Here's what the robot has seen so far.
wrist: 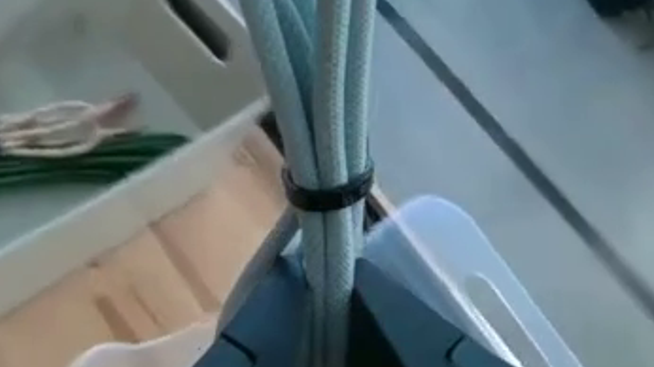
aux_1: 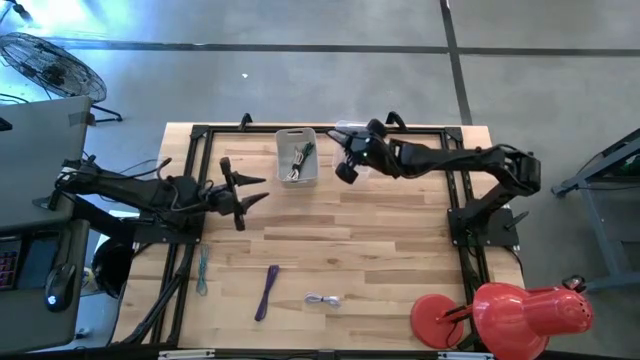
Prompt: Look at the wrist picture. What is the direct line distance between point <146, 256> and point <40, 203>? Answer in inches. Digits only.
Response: 2.3

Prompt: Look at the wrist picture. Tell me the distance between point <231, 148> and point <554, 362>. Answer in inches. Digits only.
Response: 7.0

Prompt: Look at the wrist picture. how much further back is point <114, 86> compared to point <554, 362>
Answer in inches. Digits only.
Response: 2.4

